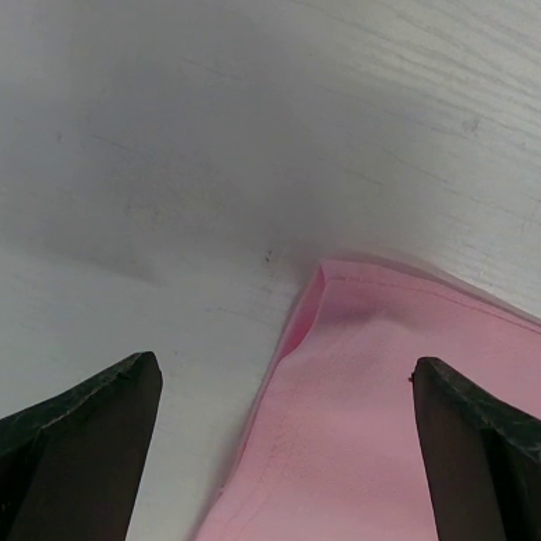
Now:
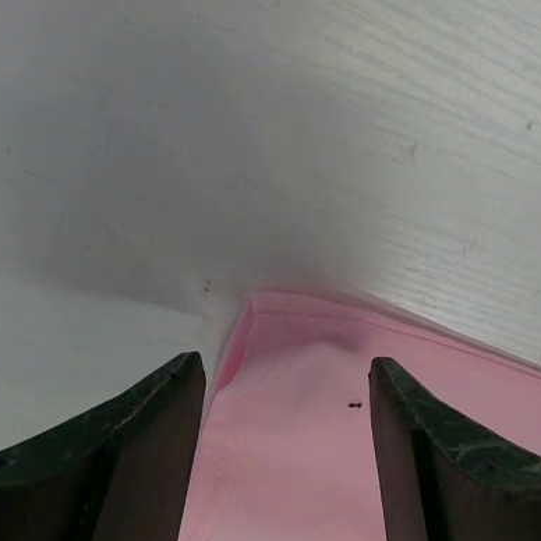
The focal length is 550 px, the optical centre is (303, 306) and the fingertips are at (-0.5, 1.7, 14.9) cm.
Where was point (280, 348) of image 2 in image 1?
[346, 316]
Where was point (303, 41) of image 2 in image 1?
[375, 14]
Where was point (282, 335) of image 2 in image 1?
[351, 301]
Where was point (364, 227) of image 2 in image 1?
[426, 201]
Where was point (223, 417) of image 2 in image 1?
[285, 384]
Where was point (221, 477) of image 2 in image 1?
[278, 445]
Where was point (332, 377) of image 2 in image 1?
[395, 347]
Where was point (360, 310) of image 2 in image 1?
[427, 281]
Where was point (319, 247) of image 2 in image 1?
[384, 218]
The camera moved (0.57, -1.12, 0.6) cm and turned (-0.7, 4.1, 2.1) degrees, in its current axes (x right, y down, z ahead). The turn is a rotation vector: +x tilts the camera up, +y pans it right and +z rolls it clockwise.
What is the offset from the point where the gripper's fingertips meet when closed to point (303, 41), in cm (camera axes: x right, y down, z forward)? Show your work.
Same point in image 1: (375, 14)
Lens distortion: small
Corrected for the turn = (375, 14) rotated by (0.7, -4.1, -2.1) degrees = (325, 5)
Shift in y = 5 - 41 = -36 px
Pixels from centre = 5 - 306 = -301 px
Depth = (focal length * move down - pixels from centre * move ahead) / shift = (550 * (-1.12) - (-301) * 0.6) / (-36) = (-616 - (-180.6)) / (-36) = -435.4 / (-36) = 12.1 cm
Right of the camera = (x - centre x) * depth / focal length = (303 - 303) * 12.1 / 550 = 0.0 cm
Down from the camera = (y - centre y) * depth / focal length = (41 - 306) * 12.1 / 550 = -5.8 cm
From the fingertips = (right, down, depth) - fingertips = (0.0, -5.8, 12.1) - (-0.5, 1.7, 14.9) = (0.5, -7.5, -2.8) cm
Would the fingertips close on that exact spot? no
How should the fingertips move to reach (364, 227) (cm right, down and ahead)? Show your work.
Same point in image 1: (426, 201)
Lens distortion: small
Corrected for the turn = (426, 201) rotated by (0.7, -4.1, -2.1) degrees = (382, 192)
Shift in y = 192 - 227 = -35 px
Pixels from centre = 192 - 306 = -114 px
Depth = (focal length * move down - pixels from centre * move ahead) / shift = (550 * (-1.12) - (-114) * 0.6) / (-35) = (-616 - (-68.4)) / (-35) = -547.6 / (-35) = 15.6 cm
Right of the camera = (x - centre x) * depth / focal length = (364 - 303) * 15.6 / 550 = 1.7 cm
Down from the camera = (y - centre y) * depth / focal length = (227 - 306) * 15.6 / 550 = -2.2 cm
From the fingertips = (right, down, depth) - fingertips = (1.7, -2.2, 15.6) - (-0.5, 1.7, 14.9) = (2.2, -3.9, 0.7) cm
Would the fingertips close on that exact spot? no
